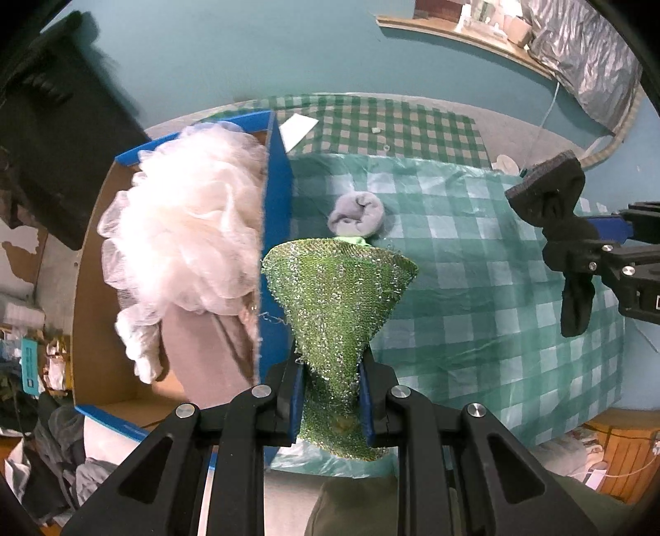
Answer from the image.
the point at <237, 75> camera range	0.62 m
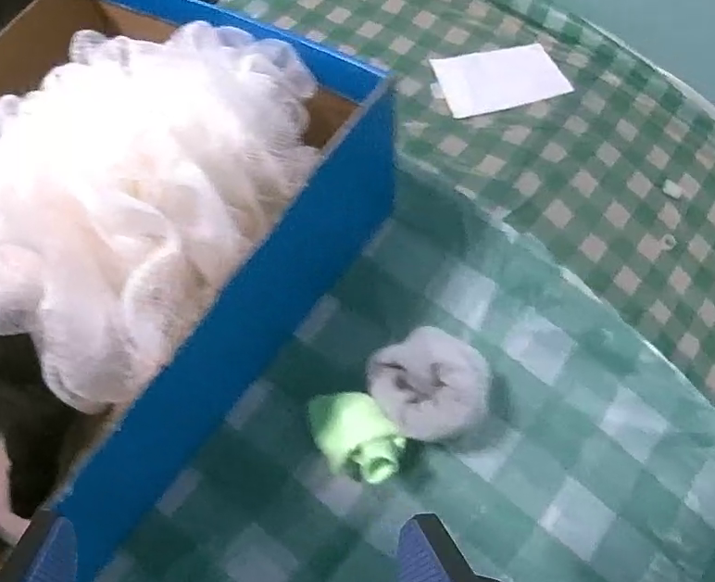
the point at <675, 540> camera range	0.26 m
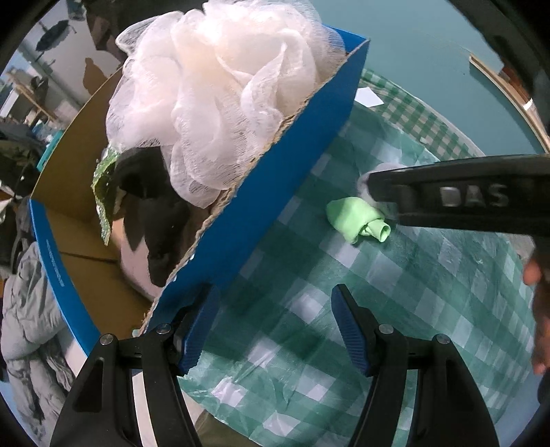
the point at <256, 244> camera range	0.18 m
